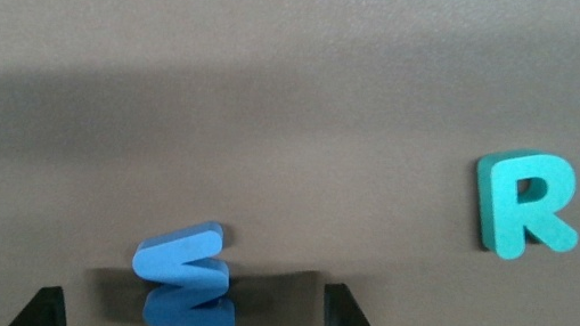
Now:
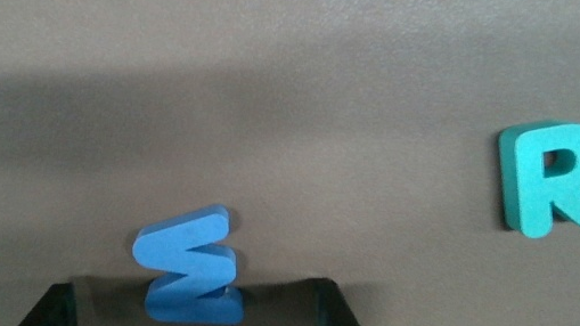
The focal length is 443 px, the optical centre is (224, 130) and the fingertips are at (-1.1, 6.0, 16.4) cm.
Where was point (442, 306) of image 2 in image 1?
[423, 319]
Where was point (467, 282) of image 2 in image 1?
[446, 298]
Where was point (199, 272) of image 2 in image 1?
[194, 284]
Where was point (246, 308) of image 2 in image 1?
[238, 318]
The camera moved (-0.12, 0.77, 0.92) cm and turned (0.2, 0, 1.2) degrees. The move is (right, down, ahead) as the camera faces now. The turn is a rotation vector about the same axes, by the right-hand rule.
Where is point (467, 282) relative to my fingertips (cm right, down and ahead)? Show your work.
In image 1: (446, 298)
Lens distortion: small
Corrected for the turn = (446, 298) rotated by (-0.2, 0, -1.2) degrees = (450, 295)
Disparity in x = 450 − 467 = -17 px
Pixels from centre = 450 − 224 = 226 px
Depth = (focal length × move right − pixels from centre × move ahead) ÷ disparity = (443 × (-0.12) − 226 × 0.92) ÷ (-17) = (-53.16 − 207.92) ÷ (-17) = -261.08 ÷ (-17) = 15.4 cm
Right of the camera ≈ 8.6 cm
Down from the camera ≈ 5.3 cm
From the fingertips = (right, down, depth) − fingertips = (8.6, 5.3, 15.4) − (-1.1, 6.0, 16.4) = (9.7, -0.7, -1.0) cm
Between the fingers? no
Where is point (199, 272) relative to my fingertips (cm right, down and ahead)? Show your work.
In image 1: (194, 284)
Lens distortion: small, but the point shifts too little to triangulate reliably
Depth by eye ≈ 14.0 cm
Right of the camera = (x − centre x) × depth ÷ focal length = (199 − 224) × 14.0 ÷ 443 = -0.8 cm
Down from the camera = (y − centre y) × depth ÷ focal length = (272 − 130) × 14.0 ÷ 443 = 4.5 cm
From the fingertips = (right, down, depth) − fingertips = (-0.8, 4.5, 14.0) − (-1.1, 6.0, 16.4) = (0.3, -1.5, -2.4) cm
Between the fingers? maybe
